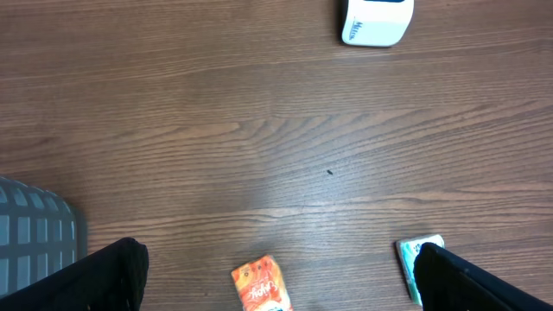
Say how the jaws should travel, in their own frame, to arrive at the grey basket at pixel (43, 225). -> 8.7 inches to the left, then 4.0 inches down, then 5.3 inches forward.
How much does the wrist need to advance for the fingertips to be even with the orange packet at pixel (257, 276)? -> 6.2 inches.
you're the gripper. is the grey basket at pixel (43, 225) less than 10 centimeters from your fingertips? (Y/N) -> N.
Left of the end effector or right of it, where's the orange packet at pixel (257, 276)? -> Left.
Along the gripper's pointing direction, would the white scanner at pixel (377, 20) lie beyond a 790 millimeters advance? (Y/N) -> N.
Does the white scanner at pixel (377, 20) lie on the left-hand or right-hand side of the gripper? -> Right.
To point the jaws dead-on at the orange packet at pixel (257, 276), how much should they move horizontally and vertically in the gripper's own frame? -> 0.9 inches to the left, then 7.6 inches down.
